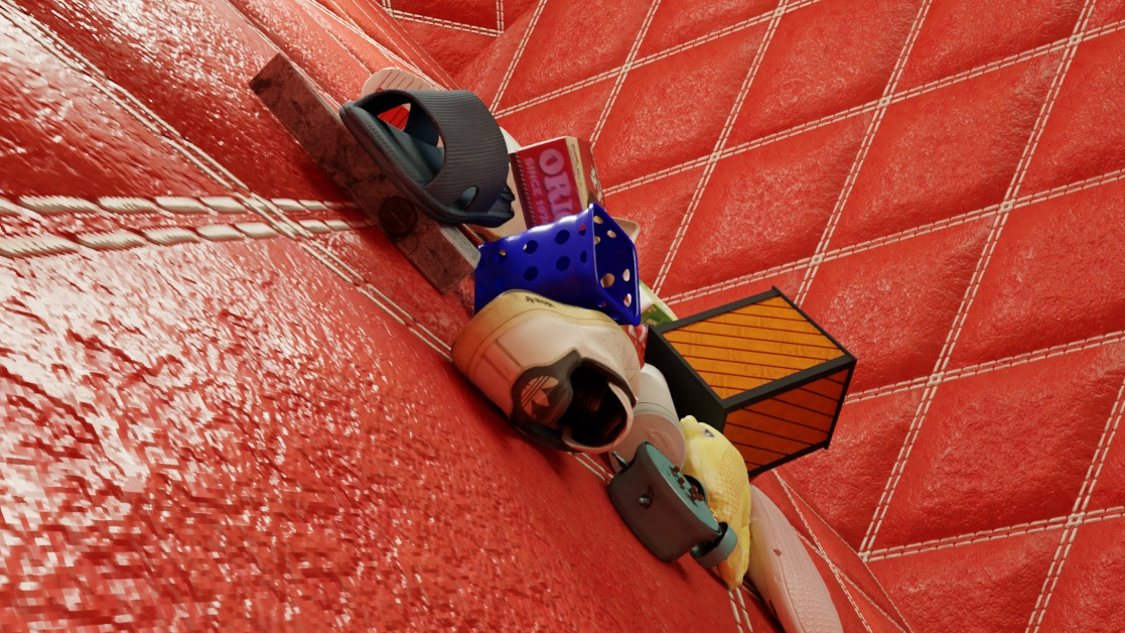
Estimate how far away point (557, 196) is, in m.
0.847
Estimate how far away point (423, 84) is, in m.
0.999
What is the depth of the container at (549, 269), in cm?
76.6
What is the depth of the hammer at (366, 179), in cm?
83.6
